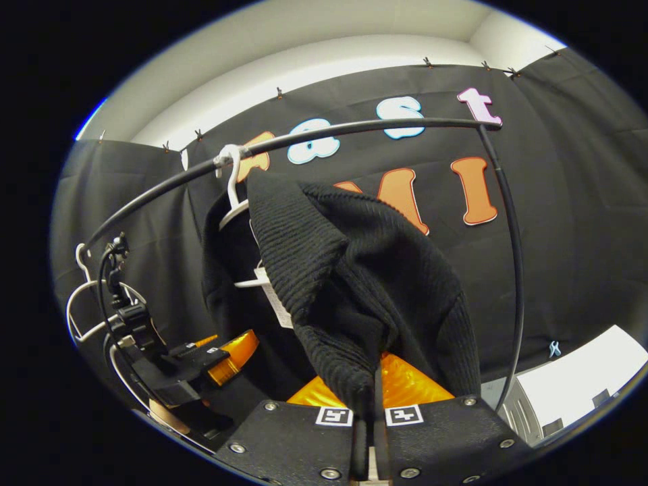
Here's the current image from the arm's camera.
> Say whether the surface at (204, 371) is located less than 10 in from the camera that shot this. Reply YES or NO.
YES
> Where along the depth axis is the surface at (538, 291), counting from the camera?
The depth is 26.5 in.
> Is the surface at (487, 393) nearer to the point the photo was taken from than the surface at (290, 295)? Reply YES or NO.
NO
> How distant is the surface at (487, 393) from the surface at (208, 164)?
I'd say 61.3 in.
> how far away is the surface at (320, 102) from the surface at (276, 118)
The distance is about 9.9 in.
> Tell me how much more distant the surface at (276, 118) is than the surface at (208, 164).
Around 28.1 in, I think.
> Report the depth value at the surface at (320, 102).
Close to 34.5 in.
